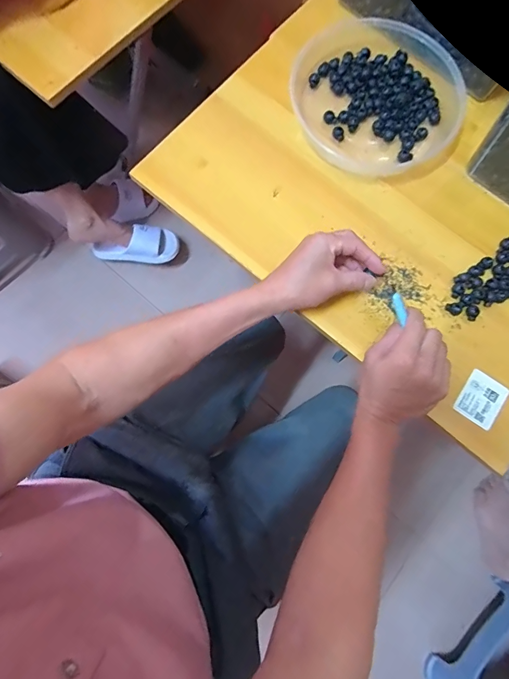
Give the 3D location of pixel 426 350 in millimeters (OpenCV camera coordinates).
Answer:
(187, 12, 407)

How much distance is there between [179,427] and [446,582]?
3.447 feet

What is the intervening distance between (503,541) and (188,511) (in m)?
0.821

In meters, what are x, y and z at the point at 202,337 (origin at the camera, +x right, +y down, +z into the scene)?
(-0.055, -0.002, 0.396)

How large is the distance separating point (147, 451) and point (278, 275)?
10.87 inches

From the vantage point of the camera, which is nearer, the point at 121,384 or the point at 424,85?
the point at 121,384

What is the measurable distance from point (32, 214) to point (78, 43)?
44.1 centimetres

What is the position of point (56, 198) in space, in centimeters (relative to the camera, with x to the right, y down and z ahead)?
(-39.0, -27.9, 74.0)

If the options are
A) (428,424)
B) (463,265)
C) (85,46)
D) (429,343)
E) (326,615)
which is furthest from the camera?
(428,424)

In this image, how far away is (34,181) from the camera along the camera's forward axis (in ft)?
2.563

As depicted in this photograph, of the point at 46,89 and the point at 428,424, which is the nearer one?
the point at 46,89

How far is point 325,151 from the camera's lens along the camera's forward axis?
497mm

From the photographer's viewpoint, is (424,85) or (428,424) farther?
(428,424)

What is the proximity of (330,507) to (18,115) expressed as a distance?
0.781 m

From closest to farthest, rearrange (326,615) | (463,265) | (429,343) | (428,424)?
(326,615) < (429,343) < (463,265) < (428,424)

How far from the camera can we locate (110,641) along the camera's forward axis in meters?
0.264

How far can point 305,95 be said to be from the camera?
528 millimetres

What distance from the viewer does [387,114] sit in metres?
0.517

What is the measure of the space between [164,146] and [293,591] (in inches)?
21.26

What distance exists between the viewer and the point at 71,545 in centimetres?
30.2

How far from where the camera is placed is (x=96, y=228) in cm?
85.8

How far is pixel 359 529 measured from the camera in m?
0.351

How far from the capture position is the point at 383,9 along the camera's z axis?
21.01 inches
